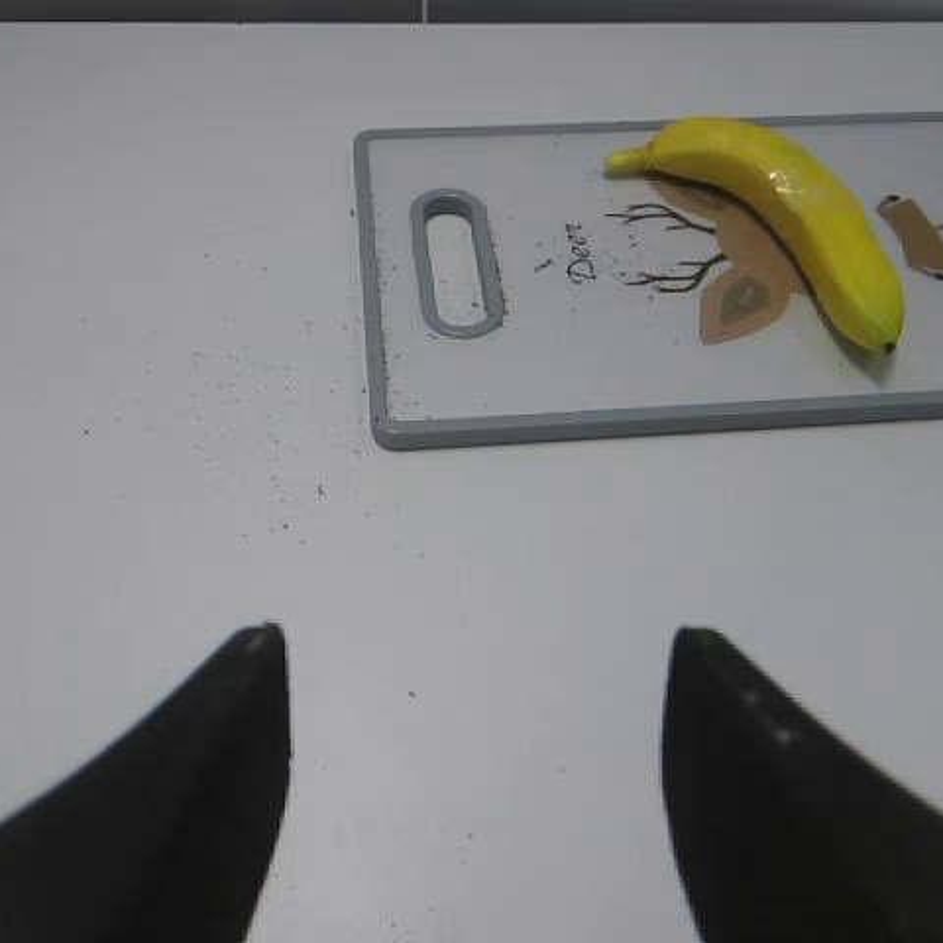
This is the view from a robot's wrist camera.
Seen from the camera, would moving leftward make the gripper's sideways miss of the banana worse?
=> Yes.
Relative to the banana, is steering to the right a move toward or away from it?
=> Toward.
